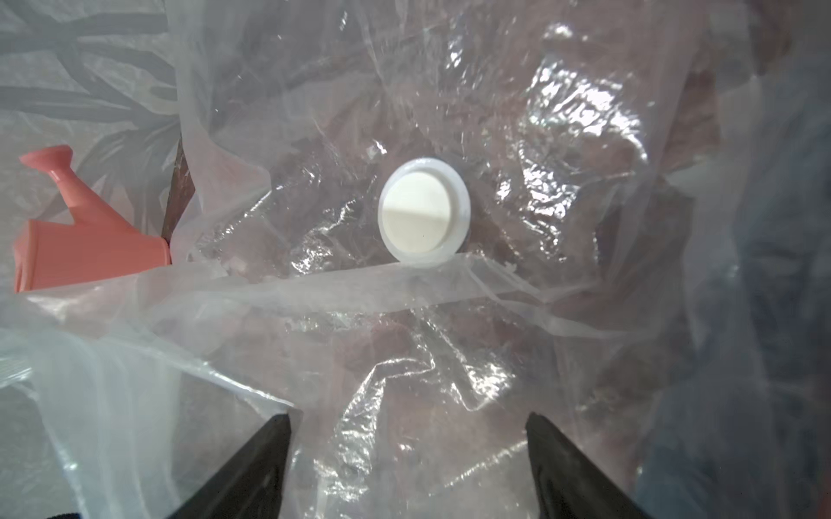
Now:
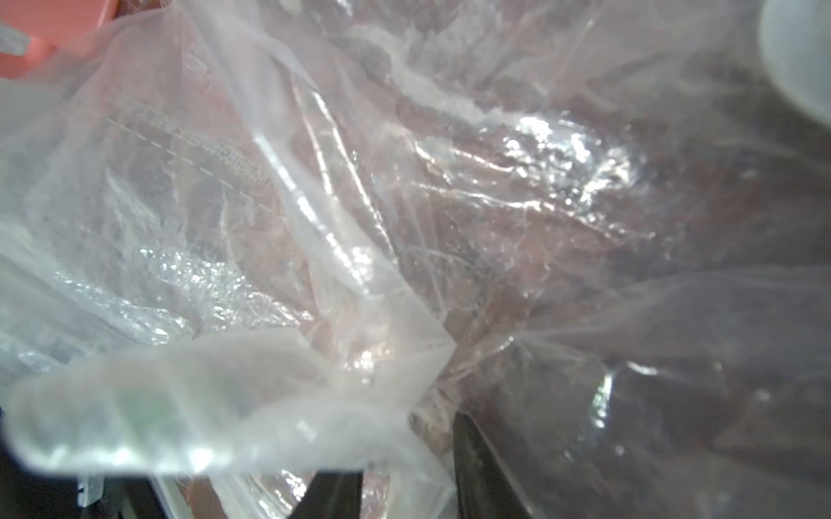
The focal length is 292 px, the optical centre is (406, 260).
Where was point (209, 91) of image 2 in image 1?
[220, 321]
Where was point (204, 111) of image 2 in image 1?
[219, 330]
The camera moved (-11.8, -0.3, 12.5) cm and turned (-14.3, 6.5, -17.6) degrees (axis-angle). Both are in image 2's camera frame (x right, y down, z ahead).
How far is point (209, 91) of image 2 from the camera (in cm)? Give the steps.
Same point in image 1: (220, 321)
Lens distortion: small, but non-square pixels can throw off triangulation
Depth by eye ≈ 13.0 cm
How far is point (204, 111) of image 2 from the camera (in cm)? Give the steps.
Same point in image 1: (219, 330)
Lens distortion: small, but non-square pixels can throw off triangulation
Depth by eye ≈ 13.2 cm
